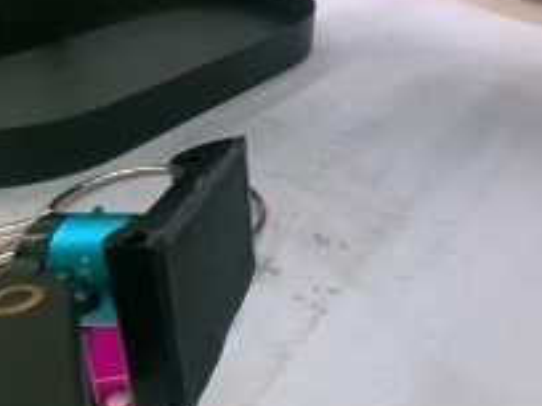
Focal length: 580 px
greater camera distance (point (118, 46), the tray floor near (19, 91)):
Point (118, 46).
camera depth of point (410, 173):
30.0 centimeters.
point (259, 354)/point (413, 9) farther from lens:
Point (413, 9).
farthest of point (27, 179) and point (282, 126):
Point (282, 126).
point (33, 157) depth value:
27.8 centimeters.
d(point (413, 9), the tray floor near (19, 91)):
33.2 centimeters.
